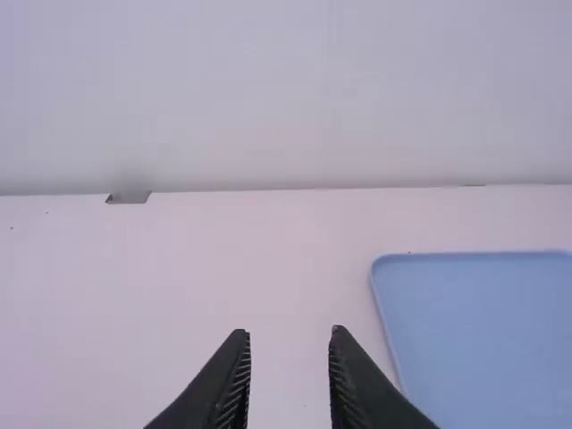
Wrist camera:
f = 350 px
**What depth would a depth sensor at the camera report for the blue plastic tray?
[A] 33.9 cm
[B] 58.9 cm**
[A] 33.9 cm

